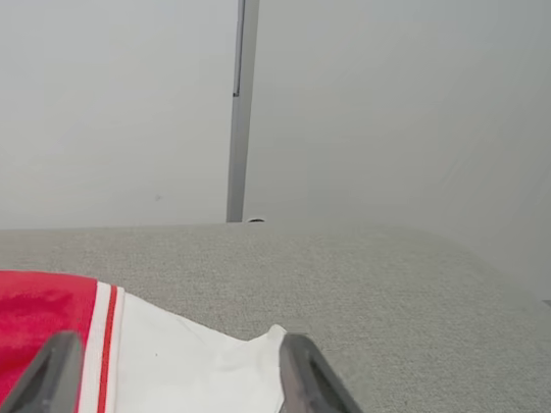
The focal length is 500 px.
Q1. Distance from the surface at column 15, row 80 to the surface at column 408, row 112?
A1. 52.8 cm

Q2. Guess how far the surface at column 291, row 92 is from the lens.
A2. 70.7 cm

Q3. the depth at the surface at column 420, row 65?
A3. 73.9 cm

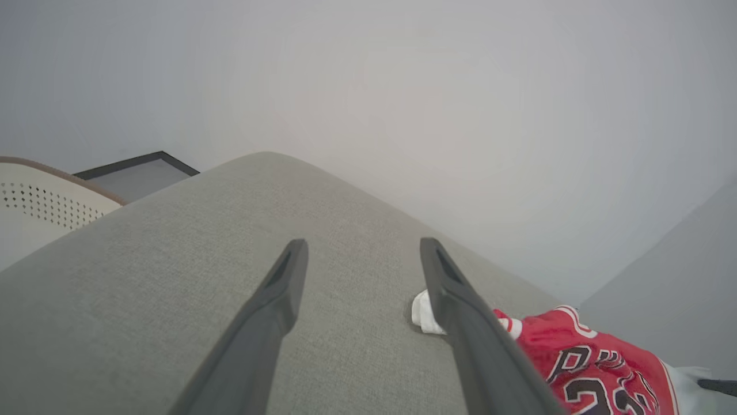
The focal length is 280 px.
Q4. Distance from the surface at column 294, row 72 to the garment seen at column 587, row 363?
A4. 76.6 cm

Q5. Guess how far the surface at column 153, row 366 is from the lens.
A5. 20.0 cm

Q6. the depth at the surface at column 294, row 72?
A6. 70.8 cm

